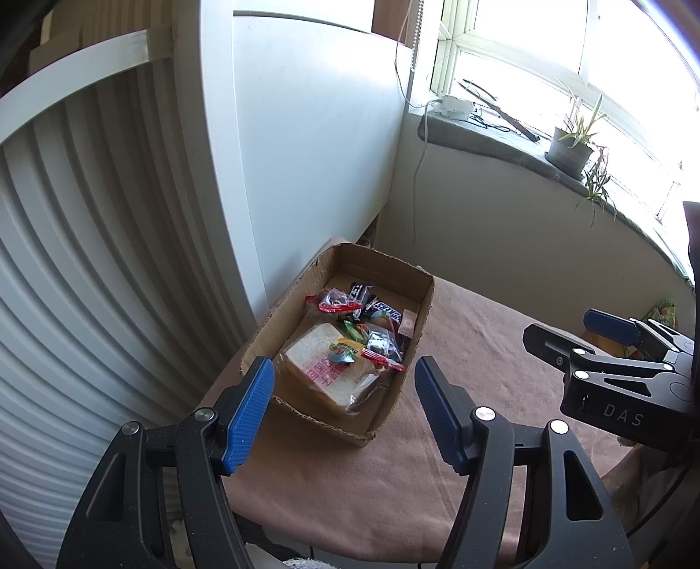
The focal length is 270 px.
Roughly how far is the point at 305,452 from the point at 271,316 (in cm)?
16.8

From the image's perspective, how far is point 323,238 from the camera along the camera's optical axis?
507mm

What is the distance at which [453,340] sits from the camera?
385 mm

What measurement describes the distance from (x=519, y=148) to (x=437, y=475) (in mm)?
775

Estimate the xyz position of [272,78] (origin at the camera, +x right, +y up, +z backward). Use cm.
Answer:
(-7.6, 20.9, -20.6)

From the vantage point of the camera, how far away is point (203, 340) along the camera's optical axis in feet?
1.51

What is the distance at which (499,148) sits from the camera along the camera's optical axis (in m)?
0.59

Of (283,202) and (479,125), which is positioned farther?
(479,125)

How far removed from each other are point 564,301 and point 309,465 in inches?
38.90

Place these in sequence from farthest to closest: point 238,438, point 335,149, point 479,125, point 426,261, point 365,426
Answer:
point 426,261 > point 479,125 > point 335,149 > point 365,426 > point 238,438

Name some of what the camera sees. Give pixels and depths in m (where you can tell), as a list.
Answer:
- ribbed white shutter (64, 262)
- open cardboard box (423, 313): 0.367 m
- pink cloth (460, 351): 0.373 m
- bagged bread slice (326, 368): 0.296 m

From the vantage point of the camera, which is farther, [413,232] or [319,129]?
[413,232]

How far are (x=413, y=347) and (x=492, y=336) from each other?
176 millimetres

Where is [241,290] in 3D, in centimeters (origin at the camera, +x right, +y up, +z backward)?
(-13.4, -0.7, -31.4)

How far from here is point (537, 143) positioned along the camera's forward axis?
76.3 centimetres

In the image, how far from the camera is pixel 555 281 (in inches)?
28.99

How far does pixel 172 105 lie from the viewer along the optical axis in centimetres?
16.2

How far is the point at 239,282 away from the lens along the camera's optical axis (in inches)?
11.85
